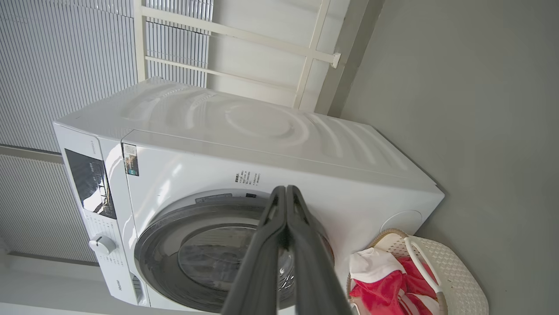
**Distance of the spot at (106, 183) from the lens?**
44.1 centimeters

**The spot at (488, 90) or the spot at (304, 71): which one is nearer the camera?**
the spot at (488, 90)

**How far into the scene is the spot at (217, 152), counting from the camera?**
43.0 centimeters

